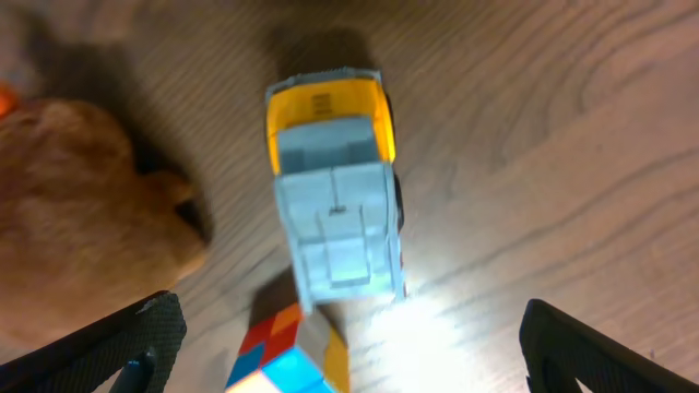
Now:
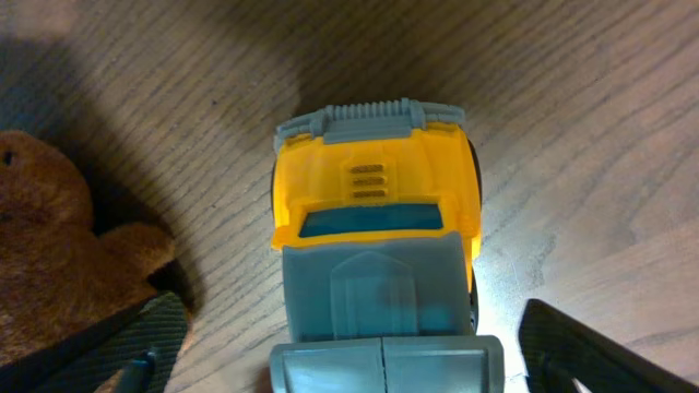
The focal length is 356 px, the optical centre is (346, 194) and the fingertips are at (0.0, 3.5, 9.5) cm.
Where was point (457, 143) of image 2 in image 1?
[372, 85]
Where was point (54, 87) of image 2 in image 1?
[110, 77]
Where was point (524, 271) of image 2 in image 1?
[440, 188]
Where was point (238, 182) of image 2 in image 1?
[239, 137]
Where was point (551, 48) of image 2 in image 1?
[434, 38]
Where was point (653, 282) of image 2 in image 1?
[523, 192]
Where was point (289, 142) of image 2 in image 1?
[275, 92]
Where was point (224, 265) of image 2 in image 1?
[228, 203]
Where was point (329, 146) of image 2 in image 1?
[299, 88]
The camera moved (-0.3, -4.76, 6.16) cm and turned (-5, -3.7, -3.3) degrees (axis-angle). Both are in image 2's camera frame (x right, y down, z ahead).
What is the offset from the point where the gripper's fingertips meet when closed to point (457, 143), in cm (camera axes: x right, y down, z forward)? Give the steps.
Same point in image 1: (372, 85)
Lens distortion: small
Without the rotation = (372, 85) rotated by (5, 3.7, 3.3) degrees = (404, 51)
Shift in y = 51 - 143 = -92 px
Pixels from centre = 51 - 194 = -143 px
Depth = (focal length * move down - pixels from centre * move ahead) / shift = (356 * (-4.76) - (-143) * 6.16) / (-92) = (-1694.56 - (-880.88)) / (-92) = -813.68 / (-92) = 8.8 cm
Right of the camera = (x - centre x) * depth / focal length = (457 - 346) * 8.8 / 356 = 2.7 cm
Down from the camera = (y - centre y) * depth / focal length = (143 - 194) * 8.8 / 356 = -1.3 cm
Offset = (right, down, depth) - fingertips = (2.7, -1.3, 8.8) - (0.0, 3.5, 9.5) = (2.7, -4.8, -0.7) cm
Between the fingers? no
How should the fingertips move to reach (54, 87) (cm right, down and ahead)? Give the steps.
Same point in image 1: (110, 77)
Lens distortion: small
Without the rotation = (110, 77) rotated by (5, 3.7, 3.3) degrees = (142, 34)
Shift in x = 142 - 54 = 88 px
Pixels from centre = 142 - 346 = -204 px
Depth = (focal length * move right - pixels from centre * move ahead) / shift = (356 * (-0.3) - (-204) * 6.16) / 88 = (-106.8 - (-1256.64)) / 88 = 1149.84 / 88 = 13.1 cm
Right of the camera ≈ -10.9 cm
Down from the camera ≈ -4.0 cm
Offset = (right, down, depth) - fingertips = (-10.9, -4.0, 13.1) - (0.0, 3.5, 9.5) = (-10.9, -7.5, 3.6) cm
Between the fingers? no
